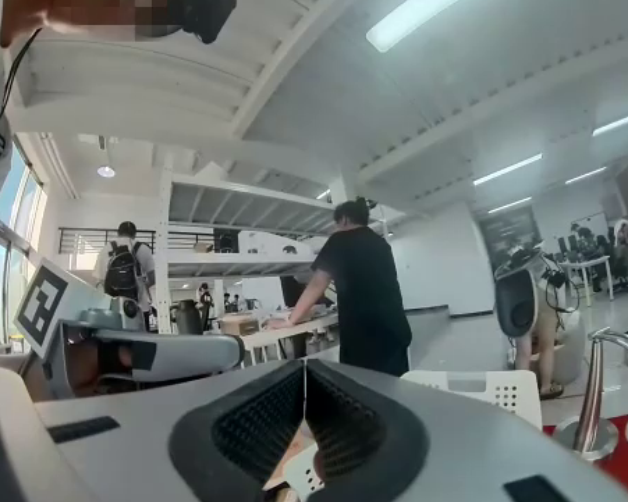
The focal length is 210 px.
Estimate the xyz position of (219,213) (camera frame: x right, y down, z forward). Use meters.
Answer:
(-0.708, -0.285, 1.475)

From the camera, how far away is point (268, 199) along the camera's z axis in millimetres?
1427

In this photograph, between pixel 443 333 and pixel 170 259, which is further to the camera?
pixel 443 333

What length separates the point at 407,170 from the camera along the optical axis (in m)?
3.285

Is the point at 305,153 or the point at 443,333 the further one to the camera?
the point at 443,333

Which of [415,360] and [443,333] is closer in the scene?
[415,360]

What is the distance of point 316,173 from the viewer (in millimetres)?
2637

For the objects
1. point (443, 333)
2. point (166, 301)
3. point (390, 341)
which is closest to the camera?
point (166, 301)

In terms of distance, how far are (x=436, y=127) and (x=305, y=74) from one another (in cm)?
175.2

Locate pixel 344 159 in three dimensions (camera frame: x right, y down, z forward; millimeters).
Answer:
(442, -1314, 2853)

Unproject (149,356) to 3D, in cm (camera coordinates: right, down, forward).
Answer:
(-10.0, 6.5, 9.9)

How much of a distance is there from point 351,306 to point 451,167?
359.7cm

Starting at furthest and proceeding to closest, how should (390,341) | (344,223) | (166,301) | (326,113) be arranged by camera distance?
(326,113) > (344,223) > (390,341) > (166,301)

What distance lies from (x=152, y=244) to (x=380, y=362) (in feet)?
24.364

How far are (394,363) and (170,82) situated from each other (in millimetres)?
2625

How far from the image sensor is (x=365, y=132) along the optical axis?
2359 millimetres

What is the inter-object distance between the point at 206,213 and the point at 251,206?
1.139 ft

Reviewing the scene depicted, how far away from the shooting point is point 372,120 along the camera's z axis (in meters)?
2.147

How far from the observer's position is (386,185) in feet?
12.304

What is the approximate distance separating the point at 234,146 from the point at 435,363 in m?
3.649

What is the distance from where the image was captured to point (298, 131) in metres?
2.209

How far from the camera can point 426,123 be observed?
2209 millimetres

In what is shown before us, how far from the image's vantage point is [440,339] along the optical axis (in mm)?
3400
